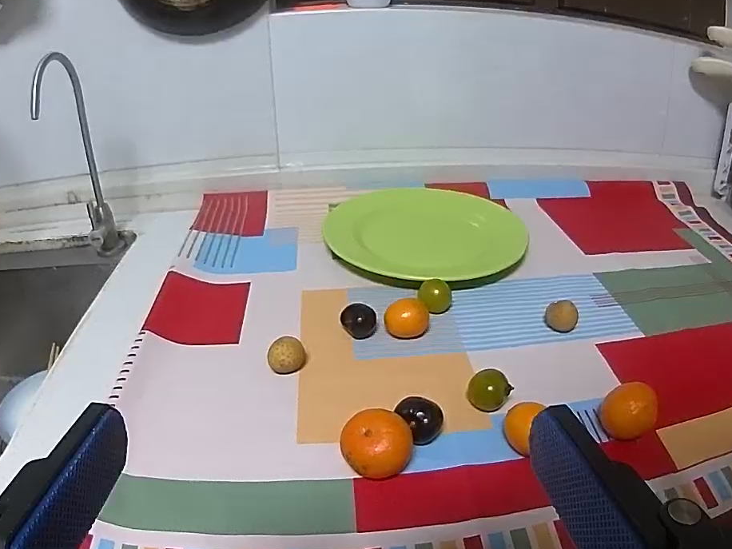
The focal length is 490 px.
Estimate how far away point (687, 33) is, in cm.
57.7
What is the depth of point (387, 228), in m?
0.535
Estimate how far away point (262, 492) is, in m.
0.259
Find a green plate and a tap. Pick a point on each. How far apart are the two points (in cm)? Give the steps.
Green plate: pixel (397, 232), depth ≈ 52.7 cm
Tap: pixel (104, 236), depth ≈ 54.4 cm
Gap in the image plane ≈ 34.2 cm
Depth gap = 54.4 - 52.7 = 1.7 cm
Total distance = √(gap in the image plane² + depth gap²) = √(34.2² + 1.7²) = 34.2 cm
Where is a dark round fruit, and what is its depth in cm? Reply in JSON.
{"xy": [423, 416], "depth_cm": 27.7}
